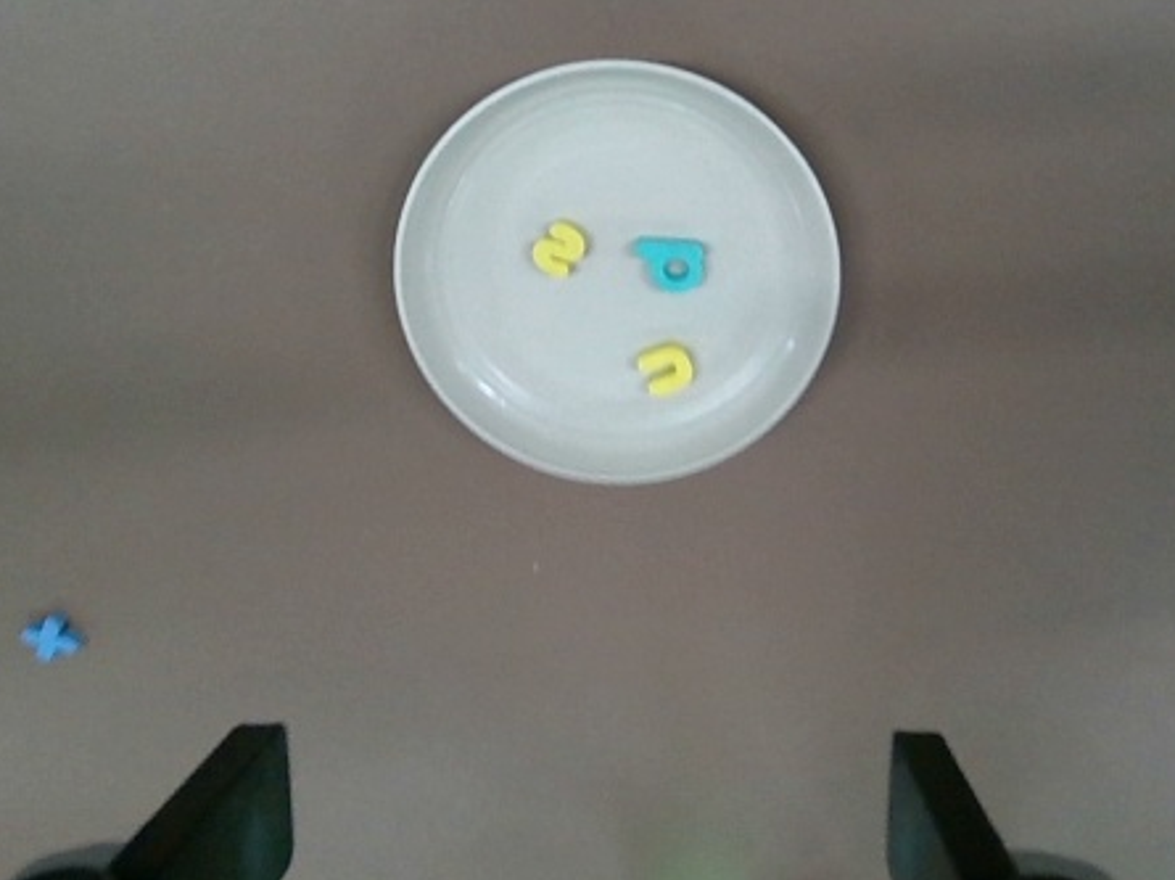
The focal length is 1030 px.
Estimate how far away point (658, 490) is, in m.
0.53
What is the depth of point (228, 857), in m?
0.13
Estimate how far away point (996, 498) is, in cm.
53.0
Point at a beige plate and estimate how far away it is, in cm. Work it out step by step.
Pixel: (476, 366)
Endpoints: (394, 273), (840, 273)
Size in pixels = 840 − 394 = 446 px
Physical size ≈ 19.8 cm
Distance from the camera = focal length × physical size ÷ size in pixels = 1030 × 19.8 ÷ 446 = 45.7 cm
